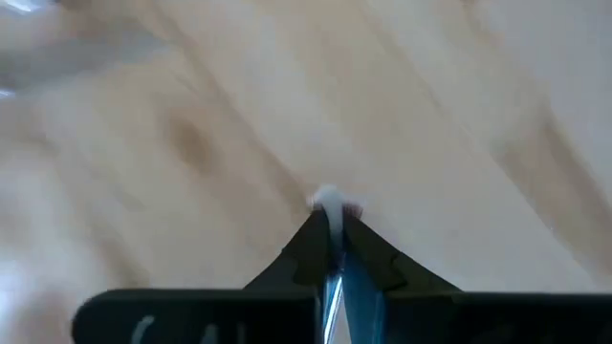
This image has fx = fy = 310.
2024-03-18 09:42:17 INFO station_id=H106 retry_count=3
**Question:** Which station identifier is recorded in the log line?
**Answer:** The recorded station identifier is H106.

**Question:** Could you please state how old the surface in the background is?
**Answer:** The age of the surface cannot be determined from the photo.

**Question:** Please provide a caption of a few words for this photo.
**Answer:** Black gripper above a blurred, wood-patterned surface

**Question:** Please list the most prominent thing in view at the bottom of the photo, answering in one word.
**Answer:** Gripper

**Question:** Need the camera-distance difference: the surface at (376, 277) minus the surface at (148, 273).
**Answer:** Roughly -10.8cm.

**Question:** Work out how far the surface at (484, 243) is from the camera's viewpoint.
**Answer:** Roughly 14.4cm.

